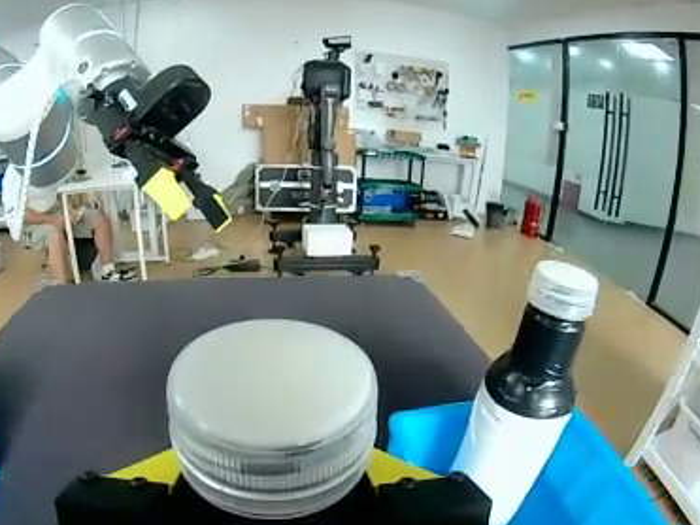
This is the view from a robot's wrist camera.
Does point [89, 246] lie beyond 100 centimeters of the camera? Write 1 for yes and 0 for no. 1
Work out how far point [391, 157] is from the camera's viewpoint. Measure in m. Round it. It's about 4.25 meters away.
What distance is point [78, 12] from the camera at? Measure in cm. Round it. I'd say 35 centimeters.
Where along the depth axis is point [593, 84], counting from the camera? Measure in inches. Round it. I'd estimate 125 inches.
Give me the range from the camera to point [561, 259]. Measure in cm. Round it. The depth is 352 centimeters.
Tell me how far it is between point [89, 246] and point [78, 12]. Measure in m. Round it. Roughly 2.30 meters.
